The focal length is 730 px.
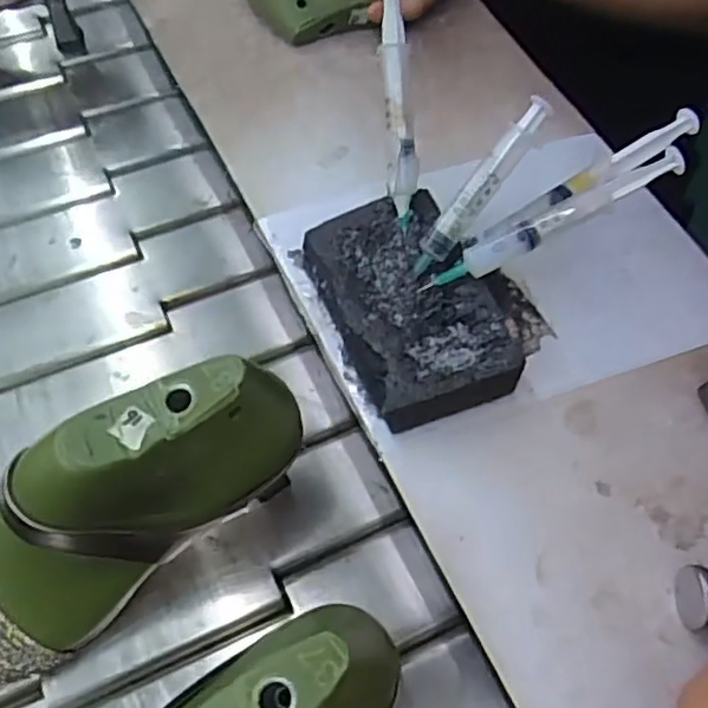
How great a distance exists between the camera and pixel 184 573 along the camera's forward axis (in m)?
0.399

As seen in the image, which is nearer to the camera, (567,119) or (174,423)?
(174,423)

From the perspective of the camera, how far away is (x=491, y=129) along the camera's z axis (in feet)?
1.703

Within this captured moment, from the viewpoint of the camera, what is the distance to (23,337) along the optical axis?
0.466m

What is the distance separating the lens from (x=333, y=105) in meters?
0.503

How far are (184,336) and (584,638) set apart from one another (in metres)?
0.292

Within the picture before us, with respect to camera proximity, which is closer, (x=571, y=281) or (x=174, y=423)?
(x=174, y=423)

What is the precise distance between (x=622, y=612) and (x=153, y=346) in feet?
1.014

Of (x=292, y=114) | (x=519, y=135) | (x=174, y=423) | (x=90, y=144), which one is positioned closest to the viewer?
(x=174, y=423)

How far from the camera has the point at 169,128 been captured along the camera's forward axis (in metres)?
0.560

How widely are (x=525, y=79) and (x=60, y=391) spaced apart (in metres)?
0.394

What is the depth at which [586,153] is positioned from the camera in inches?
20.17

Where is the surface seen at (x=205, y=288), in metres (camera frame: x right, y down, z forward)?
(-0.101, -0.044, 0.494)

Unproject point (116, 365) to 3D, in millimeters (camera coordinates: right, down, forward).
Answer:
(-149, 7, 459)

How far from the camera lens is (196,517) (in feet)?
1.117

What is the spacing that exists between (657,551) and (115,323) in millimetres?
348

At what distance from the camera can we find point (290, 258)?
17.37 inches

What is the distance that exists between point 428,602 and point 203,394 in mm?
185

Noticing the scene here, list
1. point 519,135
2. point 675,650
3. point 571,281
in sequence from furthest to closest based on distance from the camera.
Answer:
point 571,281 → point 519,135 → point 675,650

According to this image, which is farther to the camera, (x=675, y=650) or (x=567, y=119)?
(x=567, y=119)

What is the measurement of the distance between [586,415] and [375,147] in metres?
0.224

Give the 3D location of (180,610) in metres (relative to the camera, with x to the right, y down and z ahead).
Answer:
(-0.092, 0.136, 0.390)

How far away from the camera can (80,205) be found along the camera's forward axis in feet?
1.713
